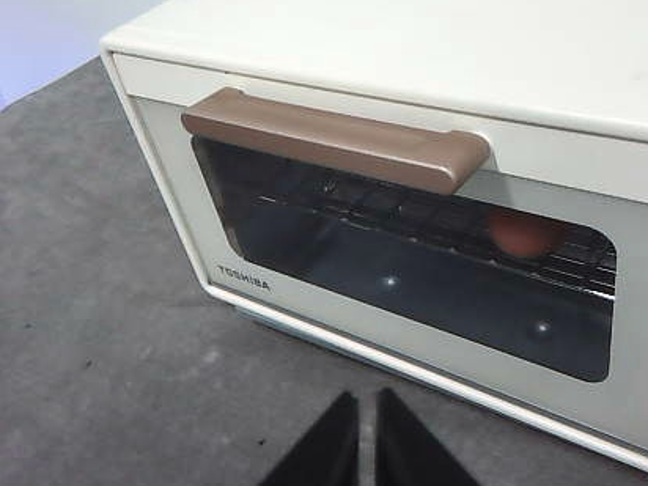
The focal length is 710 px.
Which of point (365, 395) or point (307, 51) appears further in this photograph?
point (365, 395)

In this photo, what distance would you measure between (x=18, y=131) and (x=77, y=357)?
15.39 inches

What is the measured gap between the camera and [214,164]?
1.323 feet

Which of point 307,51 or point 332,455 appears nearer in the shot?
point 332,455

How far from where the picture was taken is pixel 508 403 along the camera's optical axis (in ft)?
1.165

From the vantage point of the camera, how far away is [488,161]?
0.263 metres

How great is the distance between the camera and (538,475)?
0.352m

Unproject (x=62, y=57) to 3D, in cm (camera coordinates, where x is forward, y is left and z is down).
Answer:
(105.5, 37.8, -27.0)

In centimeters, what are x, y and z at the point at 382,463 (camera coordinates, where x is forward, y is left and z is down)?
(10.4, -0.9, 3.2)

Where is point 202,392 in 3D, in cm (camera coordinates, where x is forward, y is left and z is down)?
(44.0, 7.4, 9.2)

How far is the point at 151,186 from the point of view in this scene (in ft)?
2.108

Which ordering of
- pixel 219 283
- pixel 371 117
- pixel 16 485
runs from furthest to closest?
pixel 219 283, pixel 16 485, pixel 371 117

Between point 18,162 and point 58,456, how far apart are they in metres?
0.392

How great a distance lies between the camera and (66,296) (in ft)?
1.775

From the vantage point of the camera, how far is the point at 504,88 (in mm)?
252

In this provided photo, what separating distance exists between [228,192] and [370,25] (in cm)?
14.6

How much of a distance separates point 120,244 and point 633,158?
1.453 ft

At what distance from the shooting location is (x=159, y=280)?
534 mm

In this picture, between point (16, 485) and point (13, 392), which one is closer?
point (16, 485)

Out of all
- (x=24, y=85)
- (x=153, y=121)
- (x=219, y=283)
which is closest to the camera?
(x=153, y=121)

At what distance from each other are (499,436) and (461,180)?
0.183 meters

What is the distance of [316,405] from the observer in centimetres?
41.4

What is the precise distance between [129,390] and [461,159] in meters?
0.292
